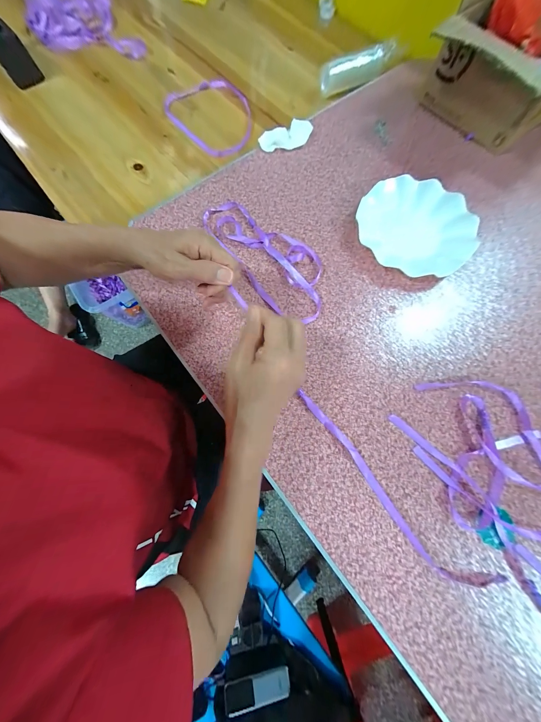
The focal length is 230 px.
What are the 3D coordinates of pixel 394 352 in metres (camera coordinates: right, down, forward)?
(0.179, -0.013, 0.330)

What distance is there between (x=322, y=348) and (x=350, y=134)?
16.67 inches

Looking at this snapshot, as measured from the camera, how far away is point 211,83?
51.1 cm

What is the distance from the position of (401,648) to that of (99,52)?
120.7 cm

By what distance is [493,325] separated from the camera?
341mm

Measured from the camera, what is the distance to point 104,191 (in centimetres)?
44.2

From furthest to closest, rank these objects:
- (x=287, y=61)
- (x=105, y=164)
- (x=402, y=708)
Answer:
(x=402, y=708)
(x=287, y=61)
(x=105, y=164)

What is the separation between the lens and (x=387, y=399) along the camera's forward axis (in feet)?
1.03

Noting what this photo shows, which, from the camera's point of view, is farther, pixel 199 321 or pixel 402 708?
pixel 402 708

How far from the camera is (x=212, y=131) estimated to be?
18.92 inches

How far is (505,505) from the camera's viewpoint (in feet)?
0.92

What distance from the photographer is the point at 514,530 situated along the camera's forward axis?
259mm

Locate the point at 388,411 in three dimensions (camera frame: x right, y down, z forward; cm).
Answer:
(16.0, 6.9, 30.9)

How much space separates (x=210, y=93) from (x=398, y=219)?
51.6 centimetres

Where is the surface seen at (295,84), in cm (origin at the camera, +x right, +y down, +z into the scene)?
(5.6, -61.6, 50.8)

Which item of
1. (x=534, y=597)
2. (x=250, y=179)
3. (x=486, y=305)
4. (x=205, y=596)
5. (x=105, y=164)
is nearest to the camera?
(x=205, y=596)

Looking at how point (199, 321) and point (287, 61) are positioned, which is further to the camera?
point (287, 61)

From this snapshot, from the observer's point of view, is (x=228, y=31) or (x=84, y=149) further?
(x=228, y=31)

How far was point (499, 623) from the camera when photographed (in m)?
0.25

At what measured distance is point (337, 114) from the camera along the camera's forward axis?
442 millimetres

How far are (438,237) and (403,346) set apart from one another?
195 millimetres

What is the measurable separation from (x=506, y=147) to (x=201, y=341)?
0.64 metres

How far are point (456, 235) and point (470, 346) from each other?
0.582 ft
